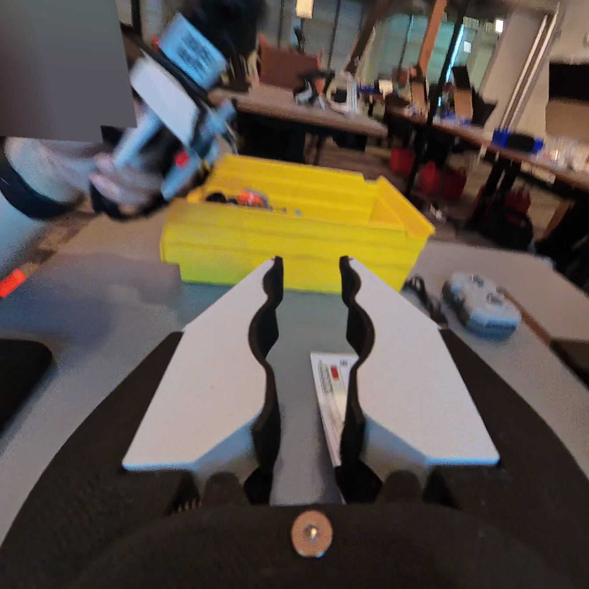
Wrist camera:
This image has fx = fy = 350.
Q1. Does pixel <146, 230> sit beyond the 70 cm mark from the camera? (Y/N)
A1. N

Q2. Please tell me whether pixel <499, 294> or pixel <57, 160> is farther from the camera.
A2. I'd go with pixel <499, 294>.

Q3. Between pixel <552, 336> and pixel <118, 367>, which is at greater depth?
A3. That's pixel <552, 336>.

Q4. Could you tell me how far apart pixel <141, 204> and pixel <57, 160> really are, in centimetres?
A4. About 6.9 cm, straight-line.

